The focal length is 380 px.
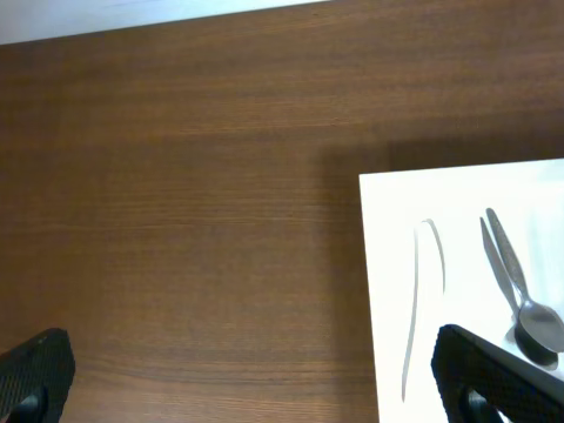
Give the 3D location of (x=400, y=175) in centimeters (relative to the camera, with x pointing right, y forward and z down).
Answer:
(10.4, 34.6, -3.2)

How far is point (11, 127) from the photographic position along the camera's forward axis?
0.465 m

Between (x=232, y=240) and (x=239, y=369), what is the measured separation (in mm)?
132

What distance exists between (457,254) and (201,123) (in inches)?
11.86

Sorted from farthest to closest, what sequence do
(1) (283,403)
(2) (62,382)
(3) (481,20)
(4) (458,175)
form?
1. (3) (481,20)
2. (1) (283,403)
3. (4) (458,175)
4. (2) (62,382)

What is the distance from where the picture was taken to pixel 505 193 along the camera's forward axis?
36.4cm

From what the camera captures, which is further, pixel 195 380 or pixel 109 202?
pixel 109 202

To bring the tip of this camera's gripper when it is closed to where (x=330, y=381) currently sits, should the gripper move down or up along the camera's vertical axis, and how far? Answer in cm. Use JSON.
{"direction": "down", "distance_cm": 13.1}

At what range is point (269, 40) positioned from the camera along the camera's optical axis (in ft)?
1.437

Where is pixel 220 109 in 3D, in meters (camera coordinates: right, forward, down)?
(-0.071, 0.432, -0.116)

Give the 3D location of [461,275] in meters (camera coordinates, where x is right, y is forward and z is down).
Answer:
(0.169, 0.371, 0.061)

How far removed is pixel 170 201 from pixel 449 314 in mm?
307

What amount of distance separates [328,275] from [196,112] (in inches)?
9.25

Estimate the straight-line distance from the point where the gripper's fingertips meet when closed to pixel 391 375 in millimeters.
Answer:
271

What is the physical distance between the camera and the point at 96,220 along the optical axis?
16.92 inches

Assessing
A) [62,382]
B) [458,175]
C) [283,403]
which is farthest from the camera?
[283,403]

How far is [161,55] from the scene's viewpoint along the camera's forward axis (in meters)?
0.453

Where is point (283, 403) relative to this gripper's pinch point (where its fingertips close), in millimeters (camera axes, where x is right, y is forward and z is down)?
(9, 279, 155)

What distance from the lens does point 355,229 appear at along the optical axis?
0.393 m

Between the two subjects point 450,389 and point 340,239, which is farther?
point 340,239

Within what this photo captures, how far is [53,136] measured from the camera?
455 mm

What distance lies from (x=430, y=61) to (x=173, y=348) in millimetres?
407

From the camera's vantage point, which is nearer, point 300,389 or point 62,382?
point 62,382

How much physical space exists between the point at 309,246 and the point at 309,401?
0.495ft

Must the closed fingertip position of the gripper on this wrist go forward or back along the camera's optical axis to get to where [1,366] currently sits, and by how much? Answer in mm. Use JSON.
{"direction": "back", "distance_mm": 26}

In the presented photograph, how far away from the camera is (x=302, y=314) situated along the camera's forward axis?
1.265 ft

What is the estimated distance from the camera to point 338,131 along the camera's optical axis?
41.1 cm
